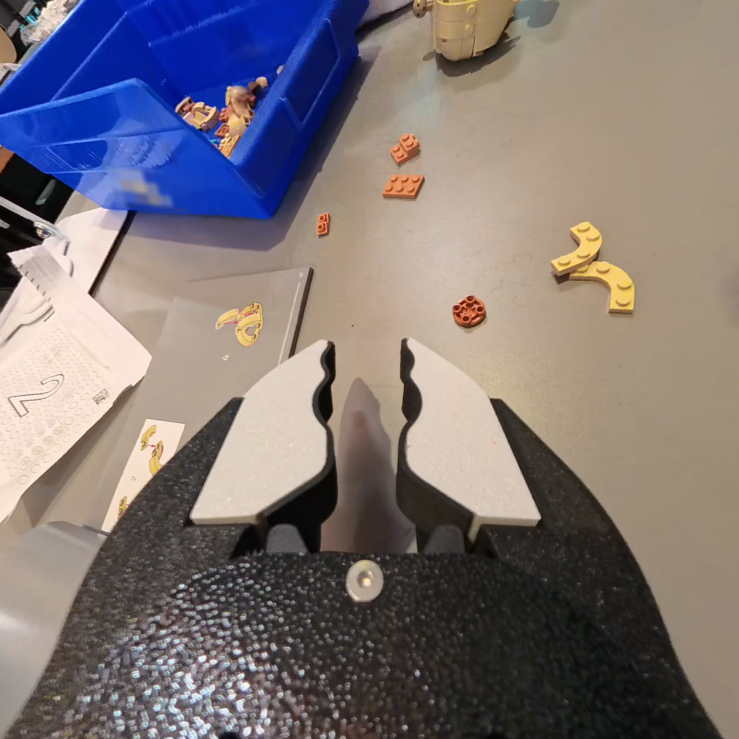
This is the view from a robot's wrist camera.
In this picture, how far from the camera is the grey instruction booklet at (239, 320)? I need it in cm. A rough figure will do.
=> 22
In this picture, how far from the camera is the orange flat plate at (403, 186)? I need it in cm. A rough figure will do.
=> 20
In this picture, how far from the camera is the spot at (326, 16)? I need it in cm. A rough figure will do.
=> 22
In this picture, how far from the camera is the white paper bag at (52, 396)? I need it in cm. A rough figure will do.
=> 25
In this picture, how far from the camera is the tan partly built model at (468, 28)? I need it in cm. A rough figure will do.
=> 20
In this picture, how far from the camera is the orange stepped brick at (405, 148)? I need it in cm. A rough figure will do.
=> 21
